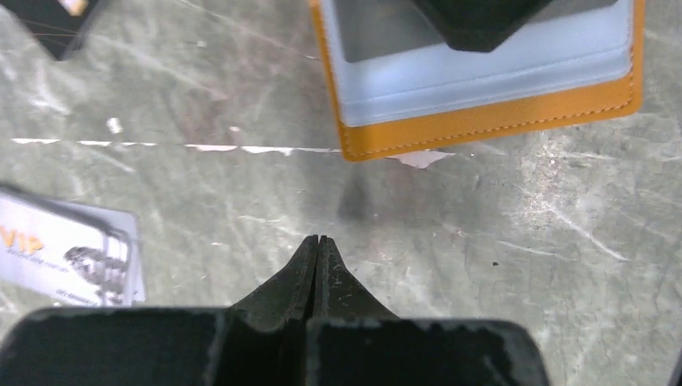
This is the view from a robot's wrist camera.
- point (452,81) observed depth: 12.8 centimetres.
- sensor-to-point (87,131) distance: 17.7 centimetres.
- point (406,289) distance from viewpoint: 17.2 centimetres.
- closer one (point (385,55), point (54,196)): Point (385,55).
